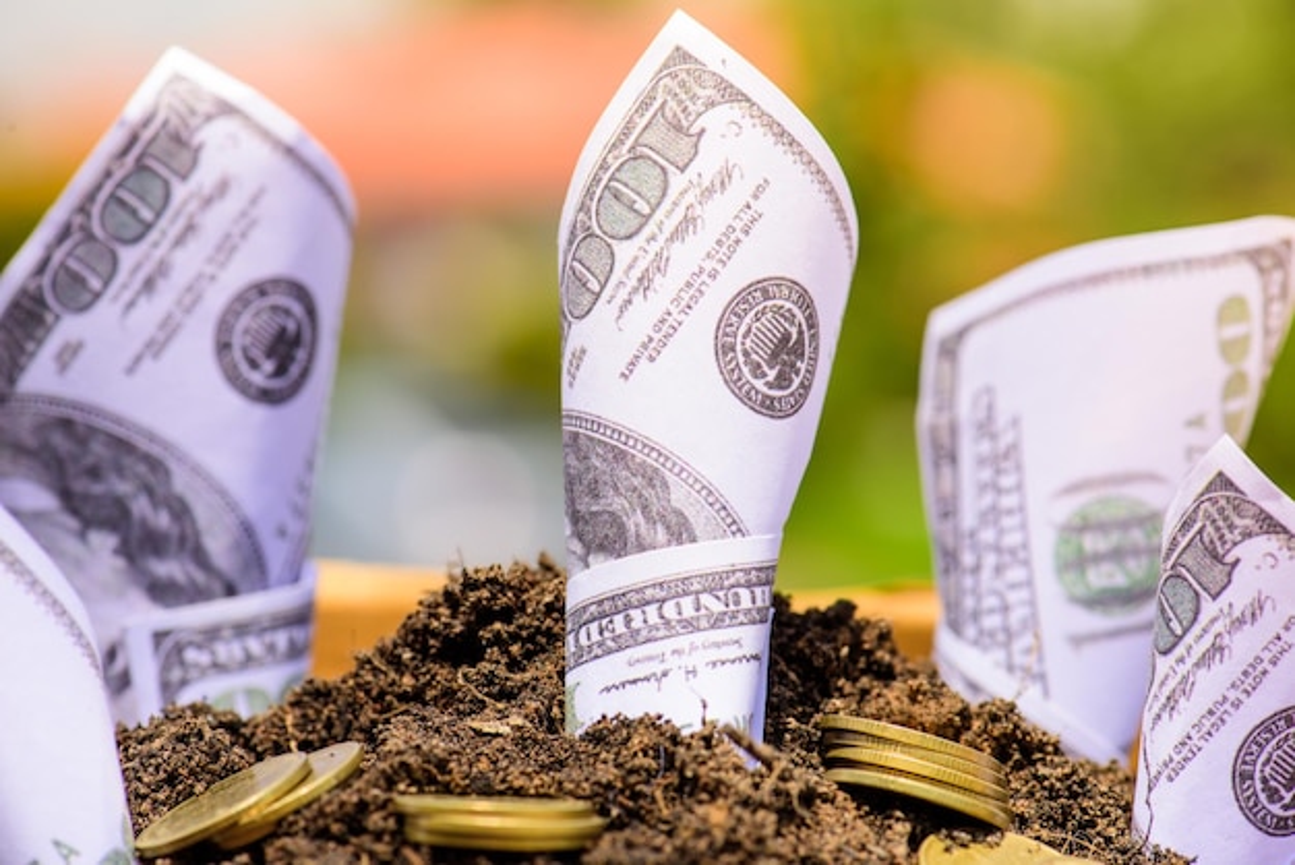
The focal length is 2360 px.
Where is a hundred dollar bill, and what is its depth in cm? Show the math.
Location: (689, 373)
Edges: (665, 714), (714, 38)
Span in the image = √((714 − 665)² + (714 − 38)²) = 678 px
Physical span ≈ 9.0 cm
Distance from the camera = focal length × physical span / span in the image = 2360 × 9.0 / 678 = 31.3 cm
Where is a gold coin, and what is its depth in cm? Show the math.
Location: (491, 806)
Edges: (392, 801), (592, 808)
Span in the image = √((592 − 392)² + (808 − 801)²) = 200 px
Physical span ≈ 2.4 cm
Distance from the camera = focal length × physical span / span in the image = 2360 × 2.4 / 200 = 28.3 cm
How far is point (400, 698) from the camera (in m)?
0.331
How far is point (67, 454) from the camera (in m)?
0.393
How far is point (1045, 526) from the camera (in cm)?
41.1
